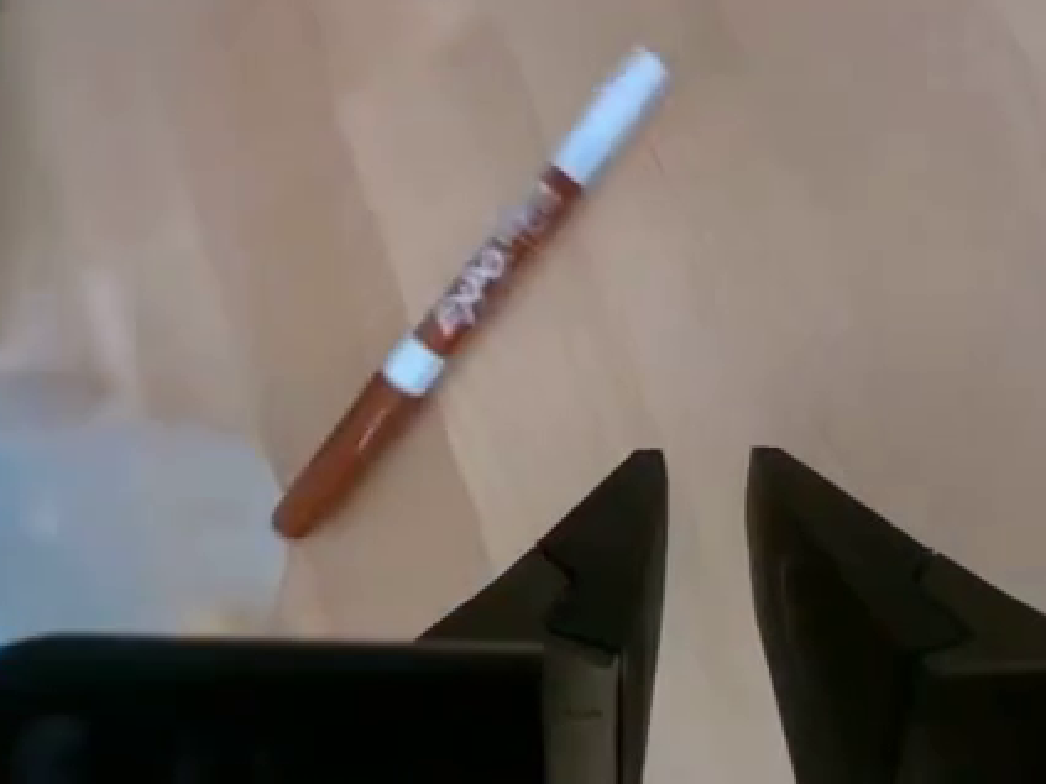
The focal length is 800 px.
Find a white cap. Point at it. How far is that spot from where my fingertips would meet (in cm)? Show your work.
Where the fingertips would meet: pixel (691, 487), depth: about 11.0 cm
White cap: pixel (612, 117), depth: about 17.4 cm
Ahead = object depth - fingertip depth = 17.4 - 11.0 = 6.4 cm
Right of the fingertips: about -1.1 cm
Down from the fingertips: about -6.9 cm
Straight-line distance = sqrt(ahead^2 + right^2 + down^2) = sqrt(6.4^2 + (-1.1)^2 + (-6.9)^2) = 9.5 cm
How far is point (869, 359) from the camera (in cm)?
15.8
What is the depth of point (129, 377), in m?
0.215
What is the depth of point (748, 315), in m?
0.166
